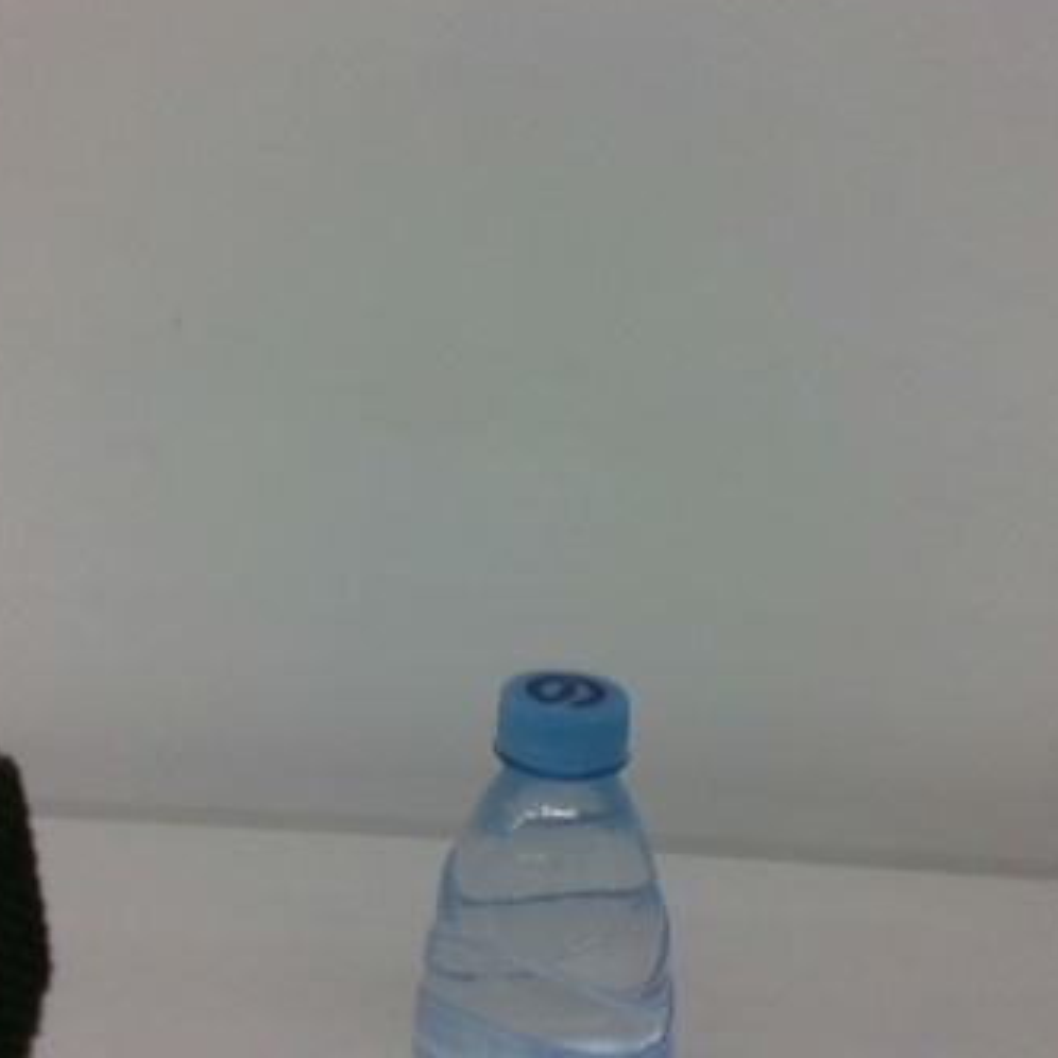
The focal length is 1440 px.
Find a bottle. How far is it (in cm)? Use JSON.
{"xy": [546, 960], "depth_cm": 34.0}
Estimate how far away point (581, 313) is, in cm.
59.5
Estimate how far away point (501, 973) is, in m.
0.342
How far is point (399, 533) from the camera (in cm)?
62.3
